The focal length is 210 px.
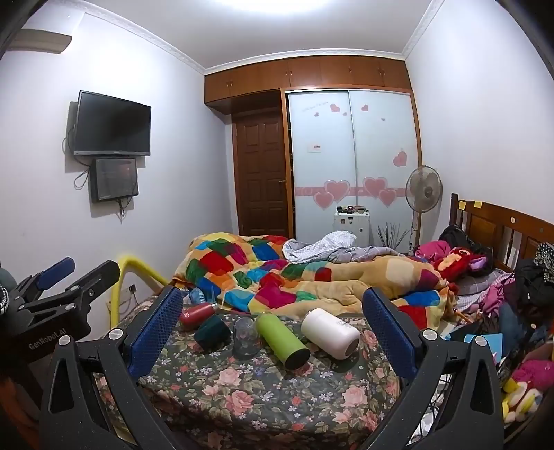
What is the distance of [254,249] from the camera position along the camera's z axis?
4.256 feet

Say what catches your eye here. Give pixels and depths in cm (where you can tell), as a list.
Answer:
- green bottle [282, 338]: 44.3 cm
- green mug [211, 332]: 48.1 cm
- red flask [196, 314]: 56.5 cm
- clear glass [245, 335]
- bed [277, 397]: 33.4 cm
- patchwork quilt [277, 276]: 97.0 cm

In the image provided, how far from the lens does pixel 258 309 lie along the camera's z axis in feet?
2.579

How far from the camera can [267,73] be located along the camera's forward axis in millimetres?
2072

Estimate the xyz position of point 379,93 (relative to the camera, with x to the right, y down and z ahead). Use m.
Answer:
(1.237, -1.527, 1.829)

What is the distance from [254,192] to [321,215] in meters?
1.182

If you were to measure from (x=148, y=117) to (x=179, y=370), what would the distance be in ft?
5.842

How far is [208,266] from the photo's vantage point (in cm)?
101.8

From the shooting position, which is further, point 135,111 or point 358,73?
point 358,73

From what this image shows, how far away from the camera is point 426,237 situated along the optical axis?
6.170ft

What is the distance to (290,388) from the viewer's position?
355 mm

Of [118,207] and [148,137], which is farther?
[148,137]

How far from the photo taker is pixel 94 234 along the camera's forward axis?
106.5 cm

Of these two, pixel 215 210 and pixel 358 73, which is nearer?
pixel 358 73

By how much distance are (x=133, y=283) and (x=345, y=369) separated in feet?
5.274

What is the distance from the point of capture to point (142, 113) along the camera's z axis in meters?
1.314

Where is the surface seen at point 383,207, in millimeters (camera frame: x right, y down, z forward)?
(1257, -236, 2127)

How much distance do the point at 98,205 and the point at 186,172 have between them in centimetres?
115.8
